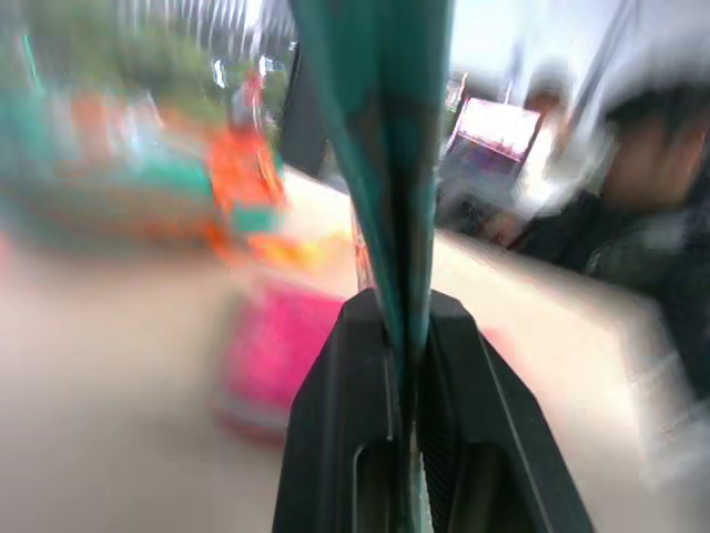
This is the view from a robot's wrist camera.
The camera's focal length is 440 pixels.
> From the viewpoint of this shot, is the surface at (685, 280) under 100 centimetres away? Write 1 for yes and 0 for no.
1
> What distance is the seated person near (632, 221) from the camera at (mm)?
I'd say 875 millimetres.
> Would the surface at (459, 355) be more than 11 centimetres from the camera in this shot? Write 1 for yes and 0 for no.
0
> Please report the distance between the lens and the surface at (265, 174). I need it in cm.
Maybe 35.9 centimetres.
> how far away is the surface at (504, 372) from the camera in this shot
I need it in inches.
The camera is 2.5 inches from the surface at (504, 372).
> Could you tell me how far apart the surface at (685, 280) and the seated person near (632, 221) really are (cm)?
Somewhere around 15.4 centimetres.
